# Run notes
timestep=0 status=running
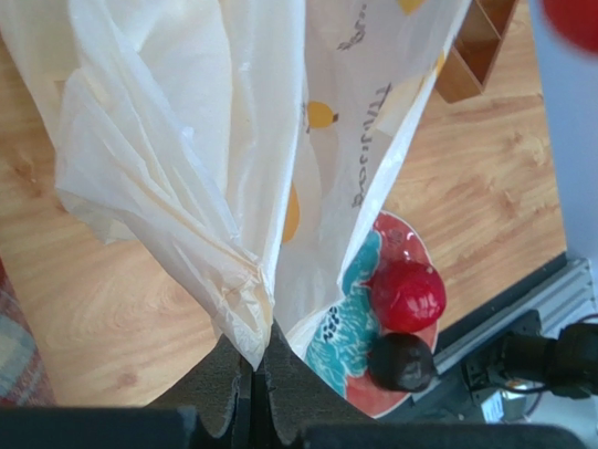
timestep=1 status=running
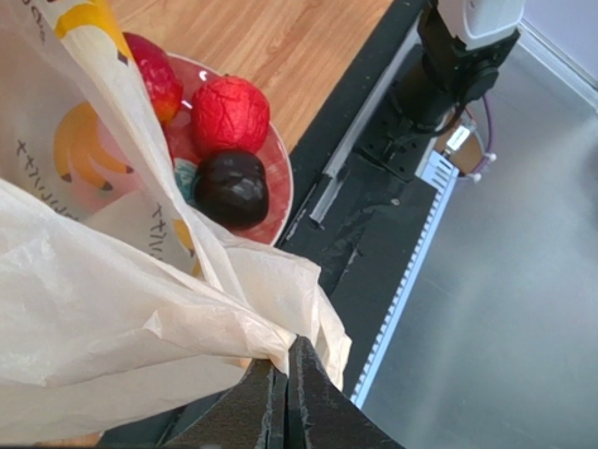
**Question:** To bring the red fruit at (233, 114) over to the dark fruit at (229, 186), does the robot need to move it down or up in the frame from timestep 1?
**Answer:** down

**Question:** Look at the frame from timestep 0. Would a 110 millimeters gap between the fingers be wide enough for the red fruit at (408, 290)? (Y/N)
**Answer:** Y

